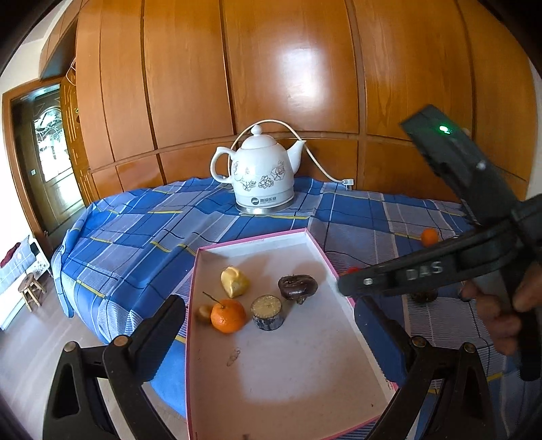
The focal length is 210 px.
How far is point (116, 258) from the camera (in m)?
0.39
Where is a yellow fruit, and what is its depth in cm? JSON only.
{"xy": [234, 281], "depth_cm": 26.2}
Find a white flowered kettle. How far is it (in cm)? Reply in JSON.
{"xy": [262, 171], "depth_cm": 42.9}
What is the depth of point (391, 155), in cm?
48.8
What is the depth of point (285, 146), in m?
0.58
